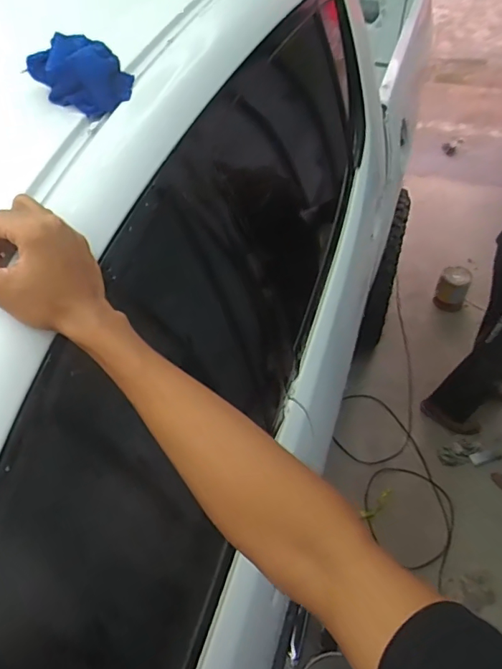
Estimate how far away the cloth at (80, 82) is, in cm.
56.2
